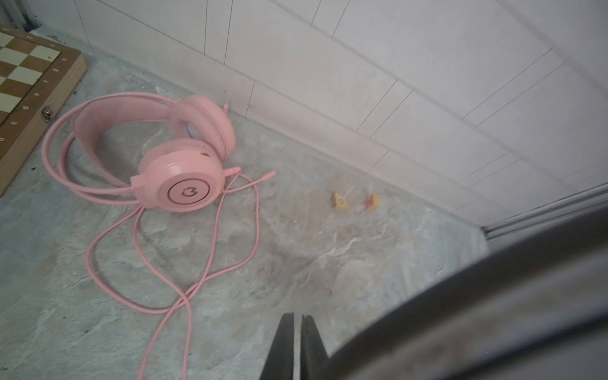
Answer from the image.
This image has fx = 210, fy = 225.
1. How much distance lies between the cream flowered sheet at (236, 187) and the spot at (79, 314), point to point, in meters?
Cream flowered sheet not visible.
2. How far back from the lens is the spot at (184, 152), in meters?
0.257 m.
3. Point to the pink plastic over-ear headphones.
(184, 187)
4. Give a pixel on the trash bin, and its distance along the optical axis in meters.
No trash bin in view.
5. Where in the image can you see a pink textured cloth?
Not in view.
